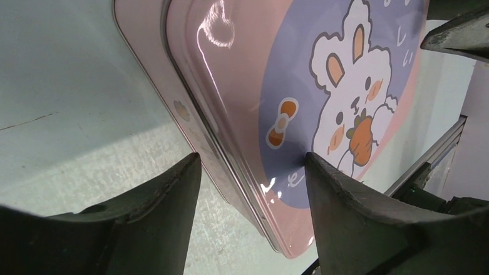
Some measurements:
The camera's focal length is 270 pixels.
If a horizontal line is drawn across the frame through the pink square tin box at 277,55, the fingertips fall below it.
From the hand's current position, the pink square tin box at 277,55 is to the right.
